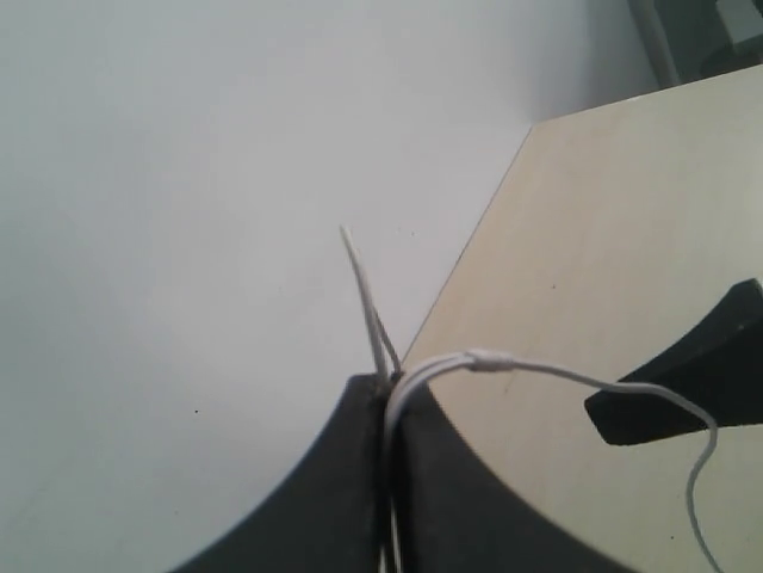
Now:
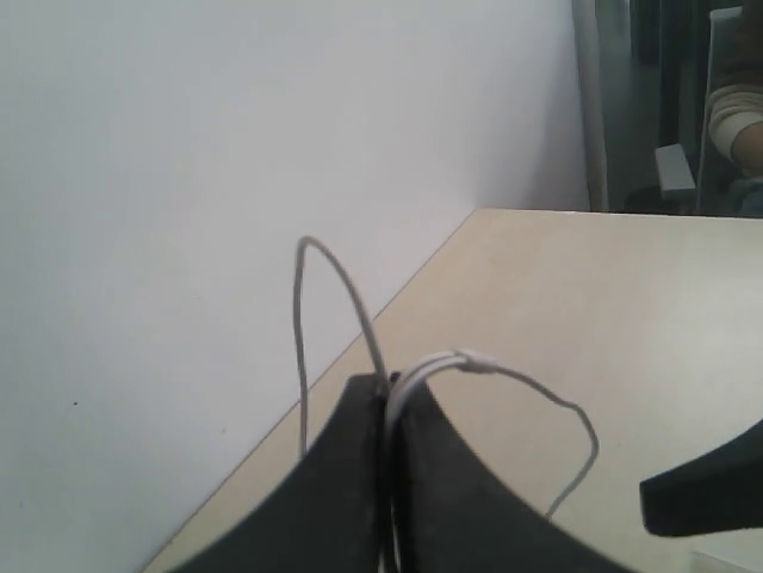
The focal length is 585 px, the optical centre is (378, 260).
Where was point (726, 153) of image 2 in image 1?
out of view
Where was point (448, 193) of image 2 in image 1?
[497, 114]
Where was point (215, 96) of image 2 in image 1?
[233, 85]
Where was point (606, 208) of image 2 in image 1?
[676, 80]
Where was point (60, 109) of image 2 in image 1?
[94, 141]
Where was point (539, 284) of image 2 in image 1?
[616, 180]
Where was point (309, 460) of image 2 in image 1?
on the gripper
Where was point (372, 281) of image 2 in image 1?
[440, 224]
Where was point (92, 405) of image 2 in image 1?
[207, 405]
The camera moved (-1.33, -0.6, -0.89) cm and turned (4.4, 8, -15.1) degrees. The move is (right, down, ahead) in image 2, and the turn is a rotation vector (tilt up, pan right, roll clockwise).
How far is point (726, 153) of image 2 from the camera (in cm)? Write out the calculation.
Same point in image 1: out of view, so can't triangulate
Depth: about 98.1 cm
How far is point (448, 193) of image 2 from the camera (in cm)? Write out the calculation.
Same point in image 1: (497, 114)
Lens distortion: small
Corrected for the turn = (497, 114) rotated by (-4.4, -8, 15.1) degrees = (440, 187)
Shift in x = 440 - 448 = -8 px, too small to triangulate
Depth: about 78.9 cm
